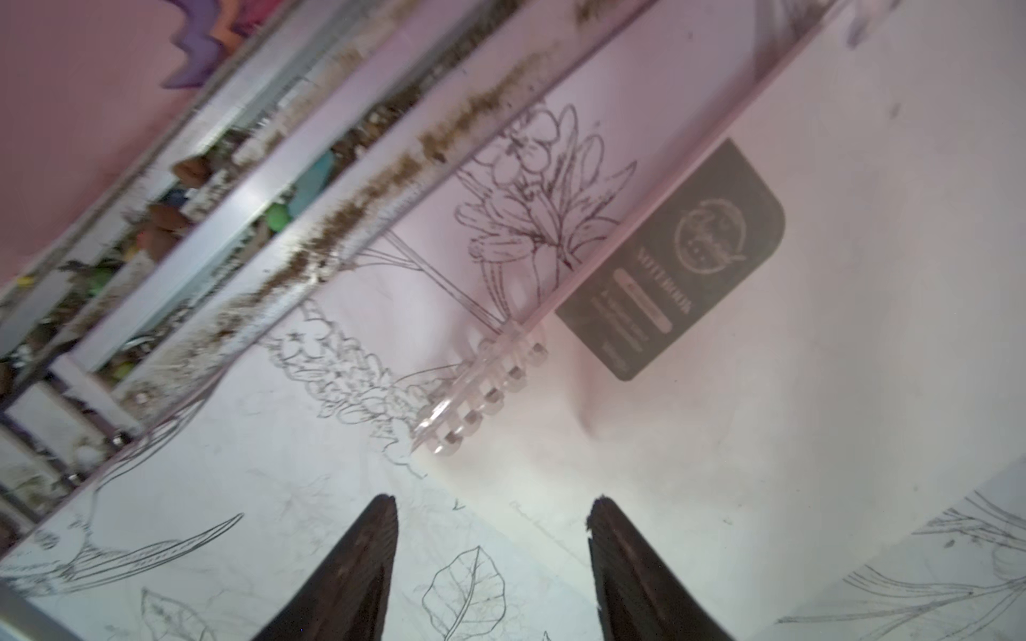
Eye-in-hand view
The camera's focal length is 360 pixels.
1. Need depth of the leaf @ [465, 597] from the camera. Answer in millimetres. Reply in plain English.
From the lens, the leaf @ [465, 597] is about 140 mm away.
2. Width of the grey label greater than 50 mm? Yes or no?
No.
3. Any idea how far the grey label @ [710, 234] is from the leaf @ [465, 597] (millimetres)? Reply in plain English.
The real-world distance between the grey label @ [710, 234] and the leaf @ [465, 597] is approximately 149 mm.
